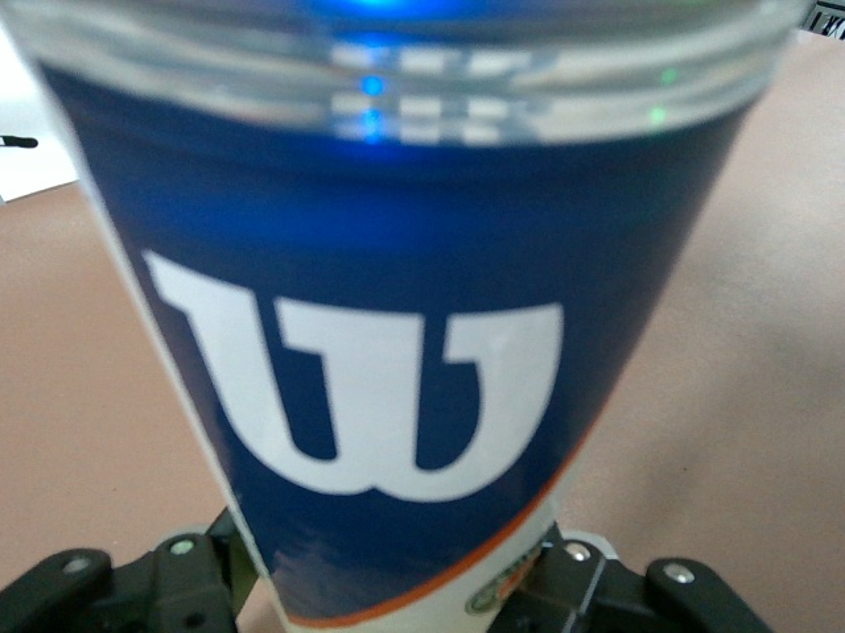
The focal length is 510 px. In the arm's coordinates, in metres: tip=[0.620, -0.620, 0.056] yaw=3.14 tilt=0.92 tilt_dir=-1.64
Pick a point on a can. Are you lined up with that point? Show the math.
Can: pixel (384, 331)
Spot straight below the gripper: (394, 515)
Offset right in the image ≈ -0.004 m
Offset up in the image ≈ -0.041 m (measured in the arm's xy plane; from this camera angle, the point appears above the landing spot)
Image right, in the arm's axes = (cos(yaw), sin(yaw)) = (cos(3.14), sin(3.14)) = (-1.000, 0.002)
Image up, in the arm's axes = (-sin(yaw), cos(yaw)) = (-0.002, -1.000)
Move = offset right × image right + offset up × image up = -0.004 × (-1.000, 0.002) + (-0.041) × (-0.002, -1.000) = (0.004, 0.041) m
New position = tip + move = (0.620, -0.620) + (0.004, 0.041) = (0.624, -0.579) m
Distance to move = √(0.004² + 0.041²) = 0.041 m
Lined up (within 0.02 m)? 0.041 ≥ 0.02, so no
